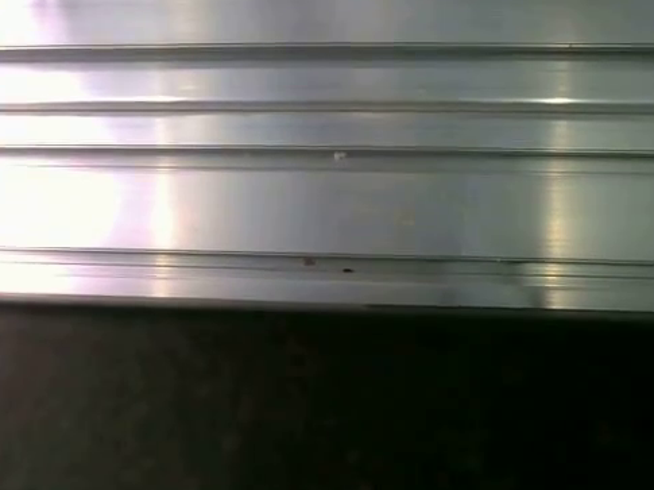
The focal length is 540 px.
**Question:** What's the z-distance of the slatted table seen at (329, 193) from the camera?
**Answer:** 20.7 centimetres

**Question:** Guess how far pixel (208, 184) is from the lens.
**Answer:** 21.1 centimetres

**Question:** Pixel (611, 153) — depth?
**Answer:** 19.7 centimetres

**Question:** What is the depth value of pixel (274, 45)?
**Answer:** 20.7 centimetres

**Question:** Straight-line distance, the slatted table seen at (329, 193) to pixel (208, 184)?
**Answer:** 4.8 centimetres

